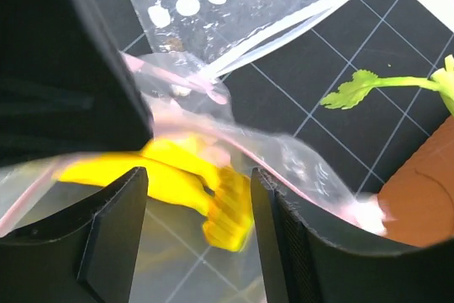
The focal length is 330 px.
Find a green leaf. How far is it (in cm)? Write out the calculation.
Pixel: (351, 93)
Edges: (331, 108), (373, 74)
Span in the image = sqrt((373 - 331)**2 + (108 - 74)**2) = 54 px
Actual span ~ 4.0 cm
Distance = focal length * actual span / span in the image = 330 * 4.0 / 54 = 24.4 cm
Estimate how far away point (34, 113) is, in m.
0.092
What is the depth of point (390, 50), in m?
0.474
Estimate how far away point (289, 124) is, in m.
0.400
